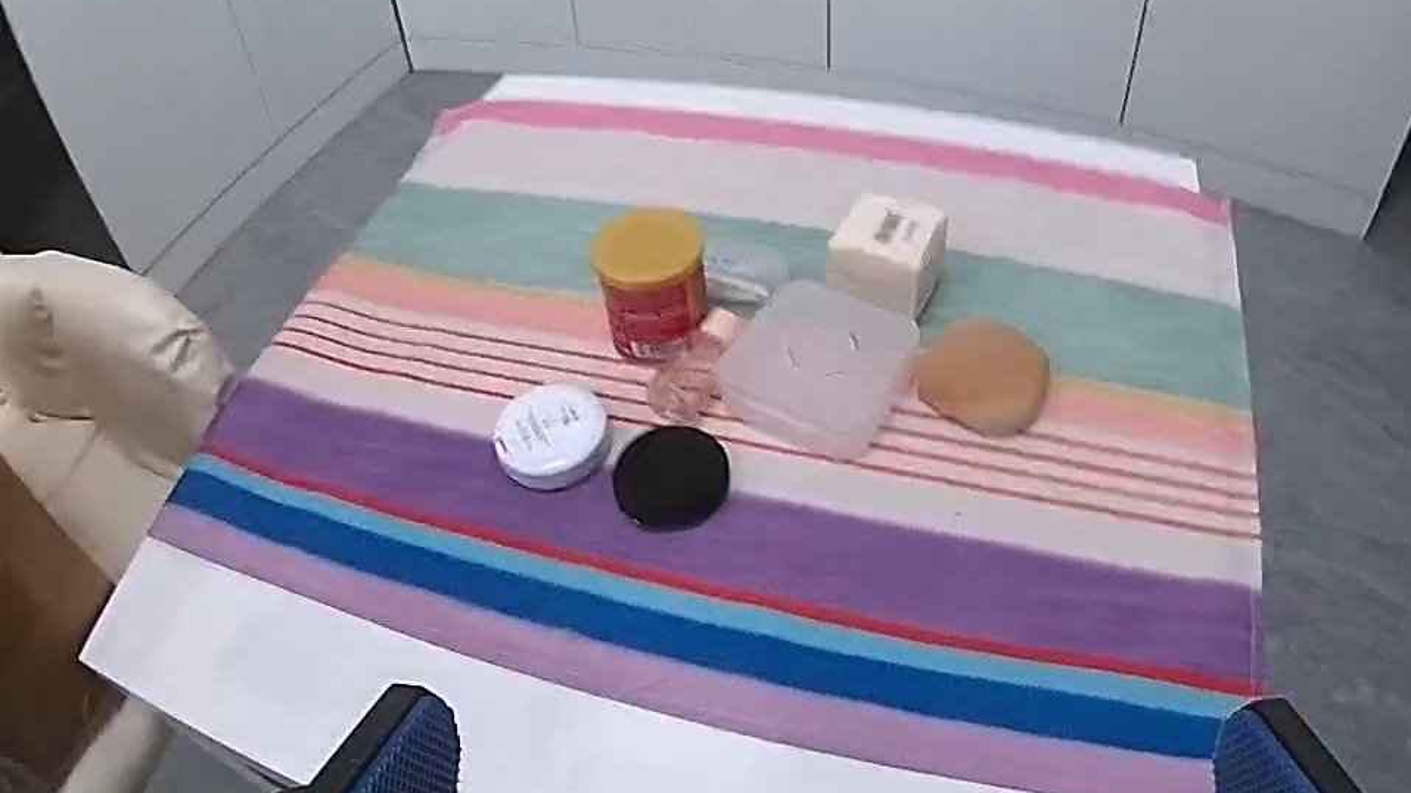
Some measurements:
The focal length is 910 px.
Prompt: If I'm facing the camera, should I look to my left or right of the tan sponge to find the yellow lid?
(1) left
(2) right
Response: 2

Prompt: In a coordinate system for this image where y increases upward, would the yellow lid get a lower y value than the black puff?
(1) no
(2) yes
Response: 1

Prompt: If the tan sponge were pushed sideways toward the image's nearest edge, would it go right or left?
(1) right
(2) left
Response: 1

